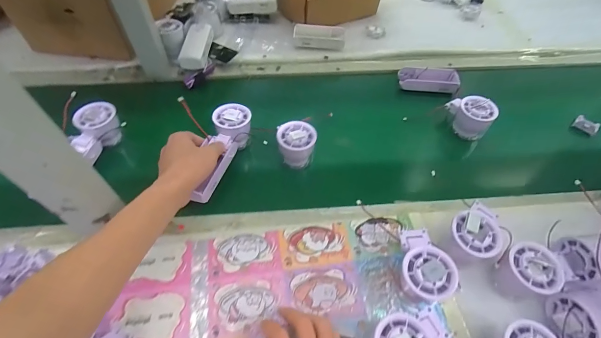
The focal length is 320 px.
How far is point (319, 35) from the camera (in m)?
0.658
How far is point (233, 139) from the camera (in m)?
0.458
